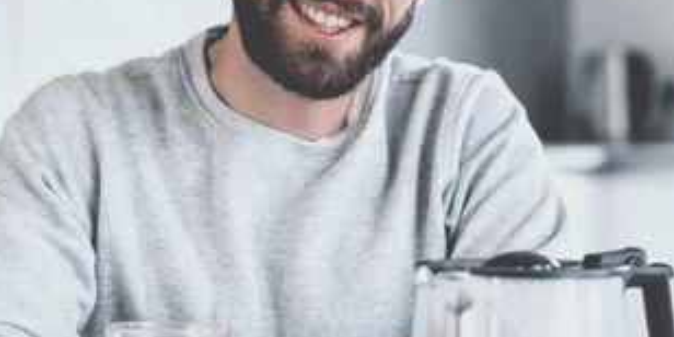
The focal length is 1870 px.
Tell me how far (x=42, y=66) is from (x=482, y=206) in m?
1.85

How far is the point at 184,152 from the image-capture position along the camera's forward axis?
1.82m

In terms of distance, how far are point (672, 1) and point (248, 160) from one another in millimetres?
2608

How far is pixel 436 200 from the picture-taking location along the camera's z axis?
185 centimetres

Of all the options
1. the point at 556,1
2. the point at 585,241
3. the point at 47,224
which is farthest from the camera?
the point at 556,1

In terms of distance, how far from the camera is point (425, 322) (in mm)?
1217

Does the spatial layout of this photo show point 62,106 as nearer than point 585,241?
Yes

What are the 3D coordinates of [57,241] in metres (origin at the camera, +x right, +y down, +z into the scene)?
(-0.25, 0.07, 1.69)

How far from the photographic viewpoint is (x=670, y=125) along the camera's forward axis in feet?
14.0

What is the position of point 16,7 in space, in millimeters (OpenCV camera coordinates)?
(-600, -301, 3508)

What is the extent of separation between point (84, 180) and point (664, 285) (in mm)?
688

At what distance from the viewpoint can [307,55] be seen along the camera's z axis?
69.9 inches

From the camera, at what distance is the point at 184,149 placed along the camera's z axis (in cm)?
182

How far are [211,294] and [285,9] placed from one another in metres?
0.28

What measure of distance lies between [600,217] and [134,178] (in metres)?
2.11

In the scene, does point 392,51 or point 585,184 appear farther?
point 585,184

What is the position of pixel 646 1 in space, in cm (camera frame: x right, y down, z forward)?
(71, -39, 431)

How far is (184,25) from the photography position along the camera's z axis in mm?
3767

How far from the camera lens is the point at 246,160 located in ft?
5.97

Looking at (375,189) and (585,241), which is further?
(585,241)

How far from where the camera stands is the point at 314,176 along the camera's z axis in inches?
72.3

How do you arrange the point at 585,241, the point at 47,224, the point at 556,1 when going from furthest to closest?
the point at 556,1, the point at 585,241, the point at 47,224

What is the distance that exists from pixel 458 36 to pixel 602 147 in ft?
1.78
